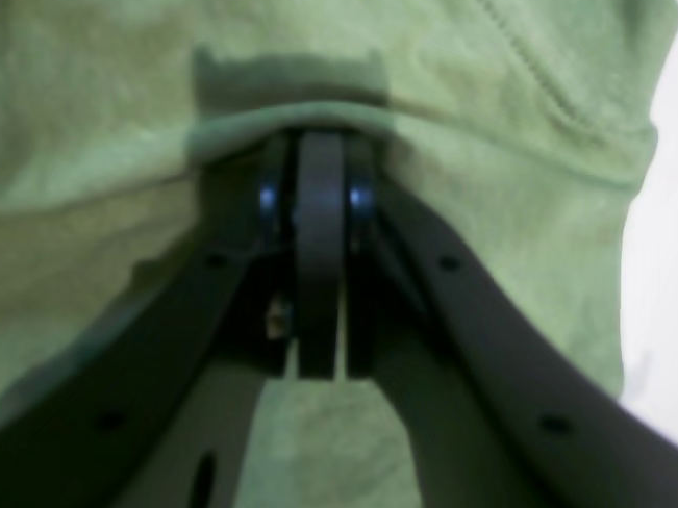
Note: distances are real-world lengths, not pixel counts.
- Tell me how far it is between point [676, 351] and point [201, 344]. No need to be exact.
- 13 centimetres
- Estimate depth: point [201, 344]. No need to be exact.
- 7 centimetres
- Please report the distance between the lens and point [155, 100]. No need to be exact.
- 10 centimetres
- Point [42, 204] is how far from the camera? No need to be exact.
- 10 centimetres
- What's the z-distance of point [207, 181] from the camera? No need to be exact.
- 11 centimetres
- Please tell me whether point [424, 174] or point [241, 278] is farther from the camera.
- point [424, 174]
